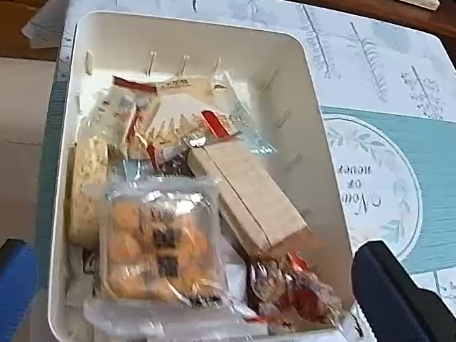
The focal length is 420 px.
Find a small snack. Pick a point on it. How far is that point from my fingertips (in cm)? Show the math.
Where the fingertips would meet: pixel (188, 241), depth ≈ 13.1 cm
Small snack: pixel (159, 224), depth ≈ 28.4 cm
Forward = object depth - fingertip depth = 28.4 - 13.1 = 15.3 cm
Right of the fingertips ≈ -2.0 cm
Down from the fingertips ≈ 2.9 cm
Straight-line distance = √(forward² + right² + down²) = √(15.3² + (-2.0)² + 2.9²) = 15.7 cm
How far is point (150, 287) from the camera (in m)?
0.256
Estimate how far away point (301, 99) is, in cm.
43.3
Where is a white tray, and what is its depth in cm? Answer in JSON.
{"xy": [266, 64], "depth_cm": 48.0}
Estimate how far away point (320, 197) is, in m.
0.378
